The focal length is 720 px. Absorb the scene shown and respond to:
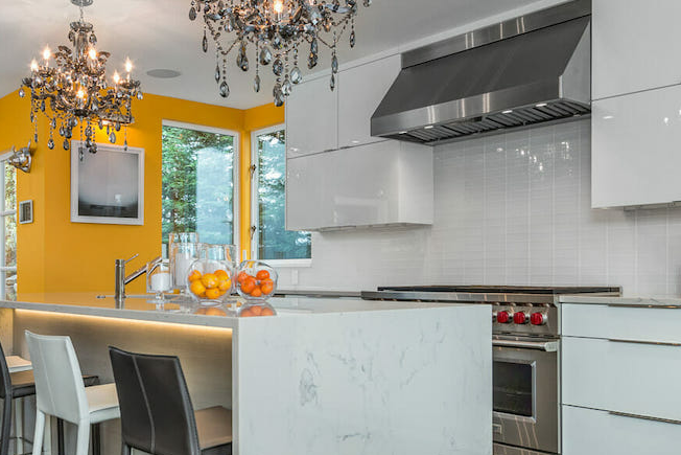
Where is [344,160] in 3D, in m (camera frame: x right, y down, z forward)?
(0.01, -0.46, 5.21)

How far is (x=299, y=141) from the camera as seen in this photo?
5558 millimetres

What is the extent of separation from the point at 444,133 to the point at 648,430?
7.10ft

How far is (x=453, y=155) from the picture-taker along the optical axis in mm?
4972

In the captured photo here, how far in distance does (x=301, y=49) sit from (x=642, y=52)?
86.1 inches

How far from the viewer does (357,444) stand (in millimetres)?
2006

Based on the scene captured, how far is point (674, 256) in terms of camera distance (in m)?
3.94

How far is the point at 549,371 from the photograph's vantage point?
12.1ft

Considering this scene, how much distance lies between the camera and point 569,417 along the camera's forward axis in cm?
359

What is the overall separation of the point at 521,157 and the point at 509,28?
0.75 meters

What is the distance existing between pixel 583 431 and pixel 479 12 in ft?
8.03

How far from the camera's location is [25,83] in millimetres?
3918

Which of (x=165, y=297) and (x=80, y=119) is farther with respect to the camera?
(x=80, y=119)

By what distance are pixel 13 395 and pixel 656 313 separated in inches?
110

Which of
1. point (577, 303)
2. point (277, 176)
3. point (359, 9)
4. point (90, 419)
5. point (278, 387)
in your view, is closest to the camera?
point (278, 387)

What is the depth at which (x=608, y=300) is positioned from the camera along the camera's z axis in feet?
11.4

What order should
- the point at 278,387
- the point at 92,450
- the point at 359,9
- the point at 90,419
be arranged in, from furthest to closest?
the point at 359,9
the point at 92,450
the point at 90,419
the point at 278,387

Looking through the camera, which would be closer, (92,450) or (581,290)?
(92,450)

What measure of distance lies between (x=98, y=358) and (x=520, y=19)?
9.79 feet

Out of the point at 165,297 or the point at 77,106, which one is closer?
the point at 165,297

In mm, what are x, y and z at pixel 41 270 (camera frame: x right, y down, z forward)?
(-2352, 331, 5461)

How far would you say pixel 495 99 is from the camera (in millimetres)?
4076

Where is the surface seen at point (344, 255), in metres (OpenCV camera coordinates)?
(0.02, 0.23, 5.70)
